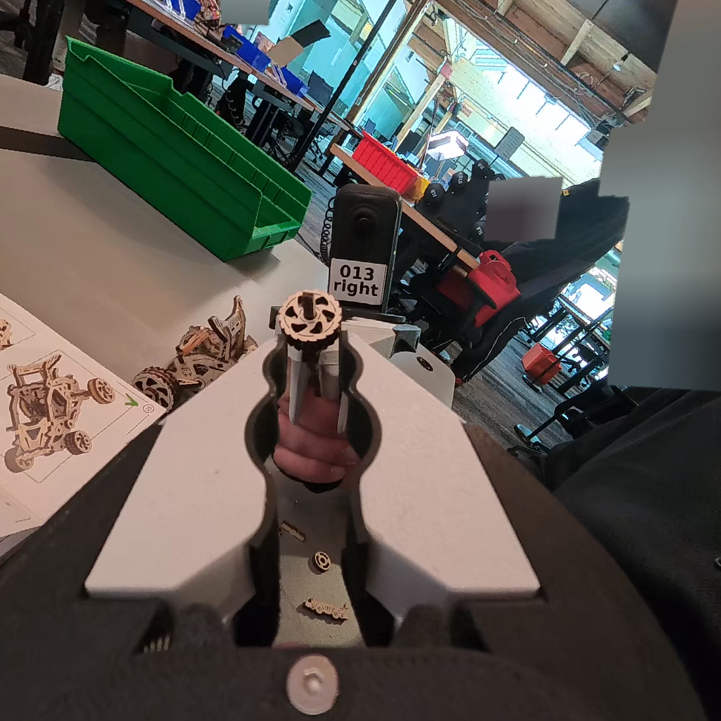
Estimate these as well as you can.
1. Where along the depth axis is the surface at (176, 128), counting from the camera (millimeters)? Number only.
482
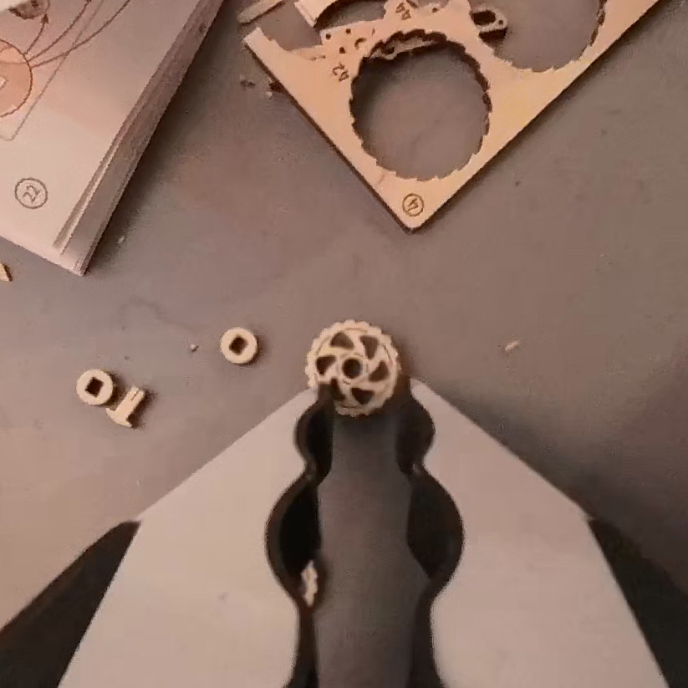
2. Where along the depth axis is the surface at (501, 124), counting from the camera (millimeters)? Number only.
164
